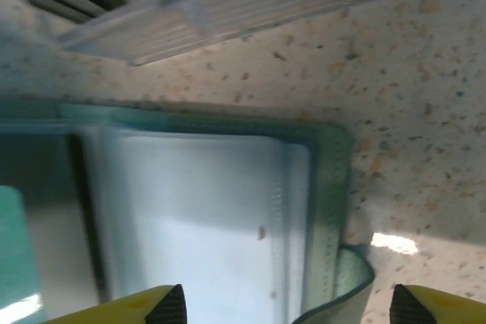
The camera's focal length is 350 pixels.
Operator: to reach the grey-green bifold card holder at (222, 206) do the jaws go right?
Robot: No
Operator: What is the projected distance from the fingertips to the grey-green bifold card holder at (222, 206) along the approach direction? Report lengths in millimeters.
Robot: 28 millimeters
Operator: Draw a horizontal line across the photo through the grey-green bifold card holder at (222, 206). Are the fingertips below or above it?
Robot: Below
